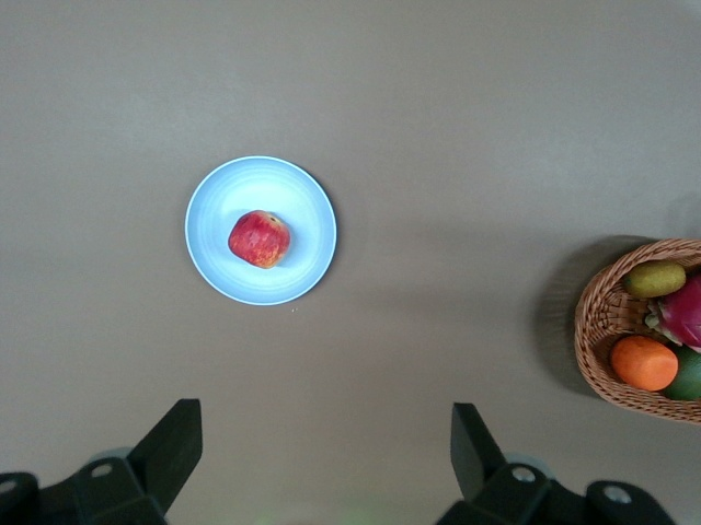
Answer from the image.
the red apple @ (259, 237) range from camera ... 0.512 m.
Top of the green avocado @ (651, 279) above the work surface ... 0.072 m.
